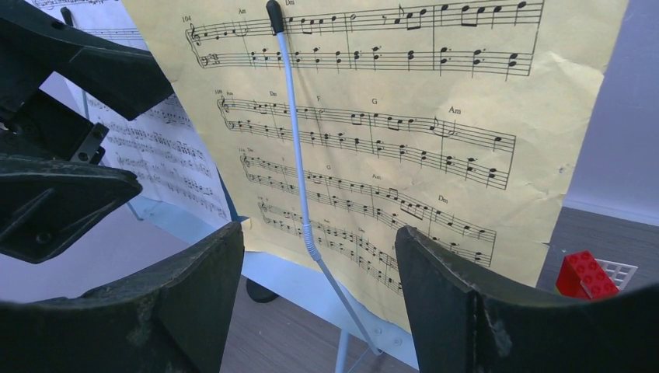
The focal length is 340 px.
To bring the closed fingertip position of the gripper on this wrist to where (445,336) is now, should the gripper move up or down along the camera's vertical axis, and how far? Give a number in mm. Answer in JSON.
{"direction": "down", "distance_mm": 21}

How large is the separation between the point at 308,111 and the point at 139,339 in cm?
13.1

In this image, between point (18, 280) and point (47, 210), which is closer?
point (47, 210)

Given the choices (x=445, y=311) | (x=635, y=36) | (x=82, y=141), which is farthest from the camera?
(x=635, y=36)

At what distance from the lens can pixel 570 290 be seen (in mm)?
506

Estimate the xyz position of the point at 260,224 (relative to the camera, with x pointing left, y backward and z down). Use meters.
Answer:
(0.051, -0.268, 0.027)

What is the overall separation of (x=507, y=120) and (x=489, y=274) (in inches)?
2.44

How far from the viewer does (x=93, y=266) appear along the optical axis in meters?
0.728

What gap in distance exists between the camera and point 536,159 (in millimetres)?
119

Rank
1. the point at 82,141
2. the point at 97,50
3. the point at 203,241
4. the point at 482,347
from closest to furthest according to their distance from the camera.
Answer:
the point at 482,347, the point at 203,241, the point at 97,50, the point at 82,141

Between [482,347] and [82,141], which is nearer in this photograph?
[482,347]

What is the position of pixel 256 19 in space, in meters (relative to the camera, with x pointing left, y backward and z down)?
(0.033, -0.160, -0.082)

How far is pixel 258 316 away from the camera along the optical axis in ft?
2.559

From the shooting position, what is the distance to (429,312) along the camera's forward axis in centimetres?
10.3

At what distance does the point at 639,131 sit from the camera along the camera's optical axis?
543 mm

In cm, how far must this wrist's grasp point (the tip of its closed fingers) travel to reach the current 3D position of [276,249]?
12.9

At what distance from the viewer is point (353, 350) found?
2.160 ft

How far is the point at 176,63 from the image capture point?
7.74 inches

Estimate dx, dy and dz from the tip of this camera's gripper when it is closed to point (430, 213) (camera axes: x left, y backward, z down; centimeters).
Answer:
(-5.2, -0.8, -0.7)

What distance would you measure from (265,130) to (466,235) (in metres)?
0.125

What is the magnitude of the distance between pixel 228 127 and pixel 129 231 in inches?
27.17

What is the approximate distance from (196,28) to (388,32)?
4.31 inches

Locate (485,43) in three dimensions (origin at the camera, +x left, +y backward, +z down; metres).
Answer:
(-0.054, -0.113, -0.050)

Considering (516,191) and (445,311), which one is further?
(516,191)

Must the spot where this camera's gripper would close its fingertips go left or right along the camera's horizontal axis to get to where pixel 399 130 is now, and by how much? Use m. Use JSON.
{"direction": "right", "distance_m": 0.036}

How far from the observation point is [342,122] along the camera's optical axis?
16.4 centimetres

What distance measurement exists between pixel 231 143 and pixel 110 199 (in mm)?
85
